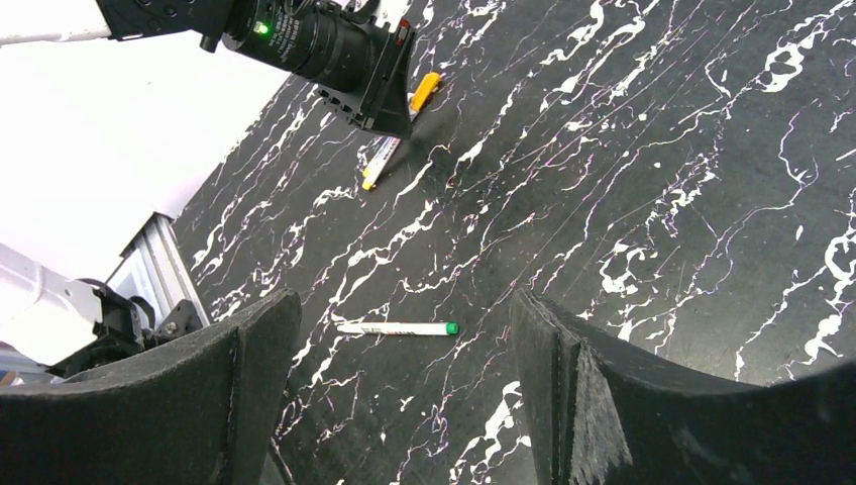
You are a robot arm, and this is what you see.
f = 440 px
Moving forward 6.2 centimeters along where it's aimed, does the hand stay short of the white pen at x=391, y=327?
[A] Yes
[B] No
A
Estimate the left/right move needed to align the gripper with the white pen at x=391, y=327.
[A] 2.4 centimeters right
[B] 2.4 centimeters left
B
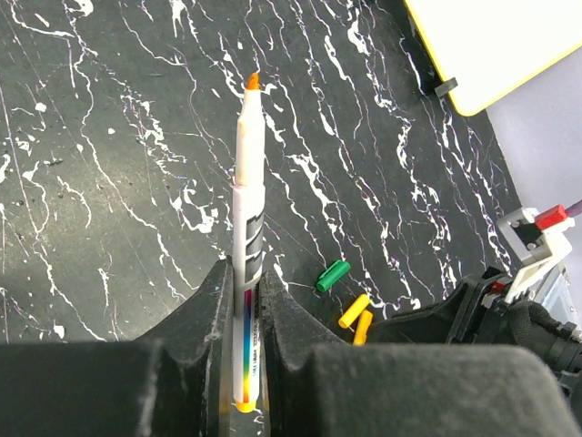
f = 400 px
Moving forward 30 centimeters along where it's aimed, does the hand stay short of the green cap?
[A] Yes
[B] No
B
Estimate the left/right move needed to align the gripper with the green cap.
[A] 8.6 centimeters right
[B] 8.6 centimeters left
A
